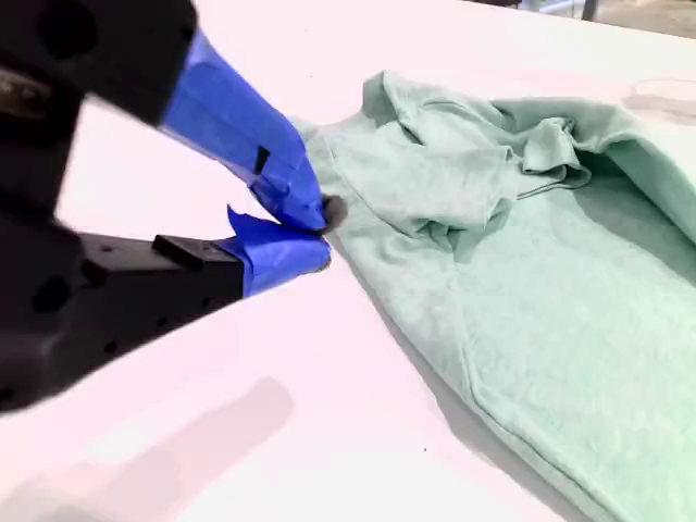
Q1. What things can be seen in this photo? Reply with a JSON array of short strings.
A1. ["garment", "robot gripper", "table"]

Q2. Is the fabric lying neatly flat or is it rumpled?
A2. Rumpled and partly folded over

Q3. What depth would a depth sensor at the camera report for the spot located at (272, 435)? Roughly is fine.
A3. Approximately 134 millimetres.

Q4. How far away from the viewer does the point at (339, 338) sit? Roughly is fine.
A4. Approximately 162 millimetres.

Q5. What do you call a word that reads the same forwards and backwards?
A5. A word that reads the same in both directions is called a palindrome.

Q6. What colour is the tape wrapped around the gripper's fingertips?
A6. Bright blue

